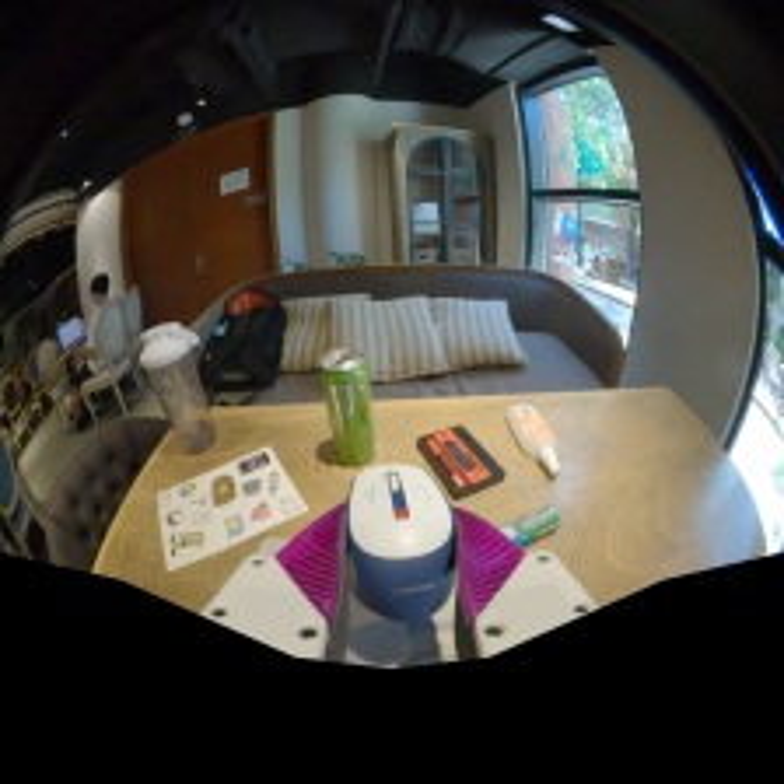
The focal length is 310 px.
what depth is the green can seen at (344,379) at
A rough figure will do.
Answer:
Around 35 centimeters.
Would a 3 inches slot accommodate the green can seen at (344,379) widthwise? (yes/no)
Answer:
yes
